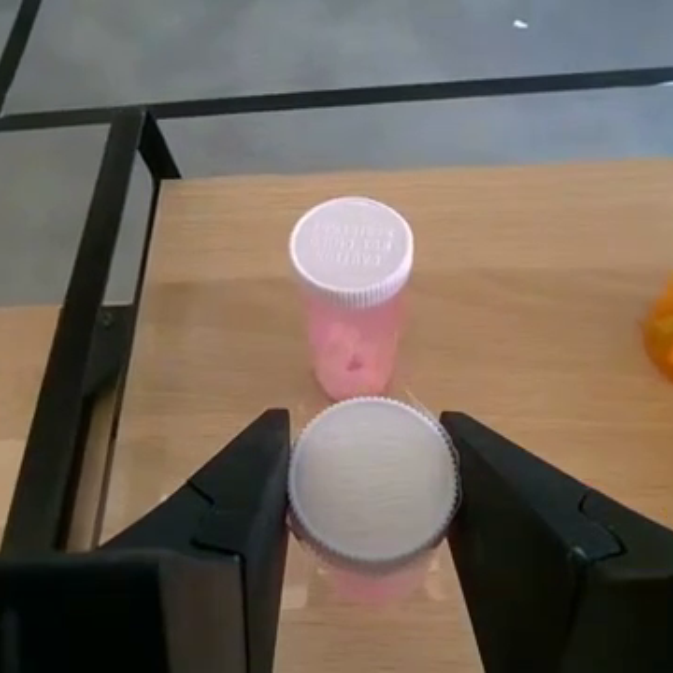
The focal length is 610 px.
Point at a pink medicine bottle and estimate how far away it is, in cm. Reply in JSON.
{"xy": [352, 234], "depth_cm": 13.5}
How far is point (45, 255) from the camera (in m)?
1.50
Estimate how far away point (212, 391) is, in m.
0.19
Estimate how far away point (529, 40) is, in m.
1.77
